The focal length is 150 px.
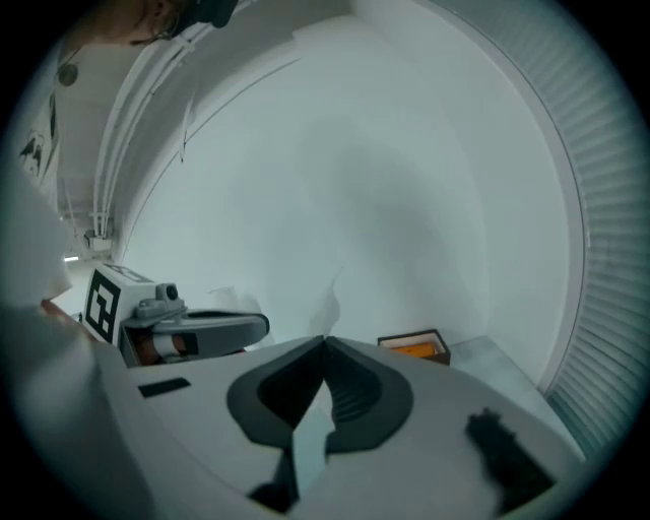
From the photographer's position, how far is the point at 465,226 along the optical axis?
0.385 metres

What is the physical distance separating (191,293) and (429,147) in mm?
1330

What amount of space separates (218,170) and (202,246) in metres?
0.396

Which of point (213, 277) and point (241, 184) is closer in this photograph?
point (241, 184)

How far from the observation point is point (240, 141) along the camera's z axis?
56.5 centimetres

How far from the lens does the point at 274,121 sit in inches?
20.15

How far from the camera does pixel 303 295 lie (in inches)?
21.37

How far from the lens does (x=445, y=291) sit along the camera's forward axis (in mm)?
419

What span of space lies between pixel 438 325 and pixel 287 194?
2.298ft

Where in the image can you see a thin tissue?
(331,300)

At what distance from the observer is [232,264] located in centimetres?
62.1

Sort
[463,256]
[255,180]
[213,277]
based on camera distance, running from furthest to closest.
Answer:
[213,277], [255,180], [463,256]

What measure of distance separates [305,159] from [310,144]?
0.064 meters

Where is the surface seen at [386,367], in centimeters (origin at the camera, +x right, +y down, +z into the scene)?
(2.9, 5.1, 6.1)

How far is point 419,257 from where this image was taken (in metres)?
0.434

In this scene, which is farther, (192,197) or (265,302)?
(192,197)

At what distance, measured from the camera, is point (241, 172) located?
573 millimetres

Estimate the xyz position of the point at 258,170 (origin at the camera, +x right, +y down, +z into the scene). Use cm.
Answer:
(-27.5, -36.3, 54.8)
